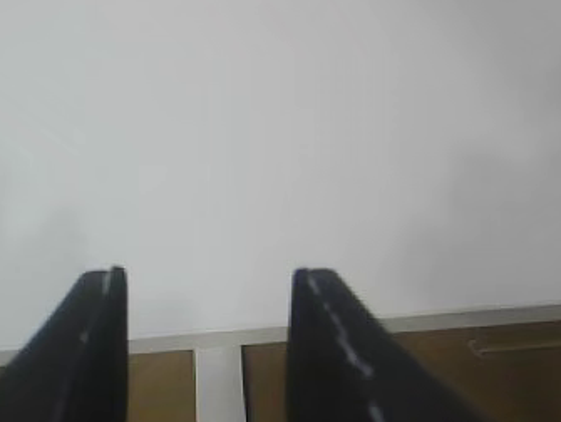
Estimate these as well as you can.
* **viewer distance to point 538,129:** 387 mm
* **3D distance between point 315,124 and point 22,290:** 155 mm
* **estimated depth of point 280,138:** 392 mm
* **point 32,370 distance to camera:** 88 mm
* **proximity winner point 397,61 vs point 397,297:** point 397,297
* **line length point 397,61 to point 538,129:** 73 mm
* **depth at point 315,124:** 395 mm
* **point 397,297 / point 280,138 distance:** 93 mm
